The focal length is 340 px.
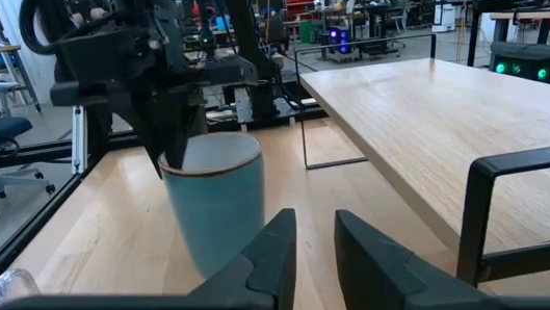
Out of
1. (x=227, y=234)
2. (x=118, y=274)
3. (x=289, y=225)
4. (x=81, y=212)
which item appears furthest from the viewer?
(x=81, y=212)

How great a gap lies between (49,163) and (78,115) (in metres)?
0.13

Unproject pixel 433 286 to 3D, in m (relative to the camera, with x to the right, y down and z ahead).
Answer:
(0.028, 0.024, 0.058)

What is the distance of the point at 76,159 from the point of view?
637mm

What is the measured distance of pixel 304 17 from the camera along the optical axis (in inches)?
143.02

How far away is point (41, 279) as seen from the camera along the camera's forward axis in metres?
0.36

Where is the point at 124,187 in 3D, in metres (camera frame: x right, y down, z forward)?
(-0.240, 0.052, 0.543)

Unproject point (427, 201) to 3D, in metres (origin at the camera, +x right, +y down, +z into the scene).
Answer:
(0.110, 0.033, 0.237)

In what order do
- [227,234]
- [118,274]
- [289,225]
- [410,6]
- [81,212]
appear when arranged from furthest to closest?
1. [410,6]
2. [81,212]
3. [118,274]
4. [227,234]
5. [289,225]

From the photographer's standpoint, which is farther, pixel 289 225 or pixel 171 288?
pixel 171 288

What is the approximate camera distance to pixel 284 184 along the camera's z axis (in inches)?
19.48

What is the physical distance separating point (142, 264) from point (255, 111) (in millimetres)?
458

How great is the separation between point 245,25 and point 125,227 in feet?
1.30

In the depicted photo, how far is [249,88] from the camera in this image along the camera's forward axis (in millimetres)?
739

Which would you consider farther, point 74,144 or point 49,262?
point 74,144

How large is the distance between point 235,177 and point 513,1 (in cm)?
252.5

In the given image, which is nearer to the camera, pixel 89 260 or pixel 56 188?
pixel 89 260

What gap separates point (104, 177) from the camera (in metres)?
0.59

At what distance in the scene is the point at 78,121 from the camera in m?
0.66

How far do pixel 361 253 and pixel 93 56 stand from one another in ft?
0.80

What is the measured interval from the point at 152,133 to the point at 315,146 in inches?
14.53

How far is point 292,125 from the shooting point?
74.5 centimetres

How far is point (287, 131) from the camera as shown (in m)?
0.71
